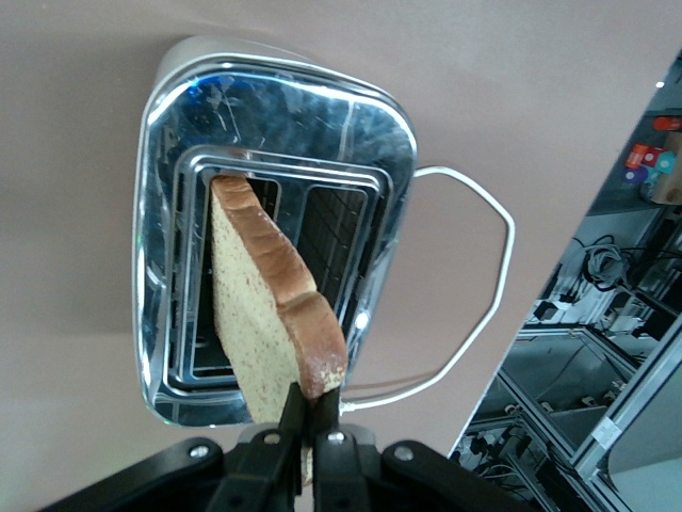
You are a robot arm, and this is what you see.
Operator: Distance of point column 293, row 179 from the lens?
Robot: 0.221 m
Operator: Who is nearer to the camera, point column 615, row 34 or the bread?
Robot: the bread
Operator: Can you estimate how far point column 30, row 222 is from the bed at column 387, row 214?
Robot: I can't find the bed in this picture.
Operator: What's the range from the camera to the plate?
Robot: I don't see the plate anywhere in the frame.
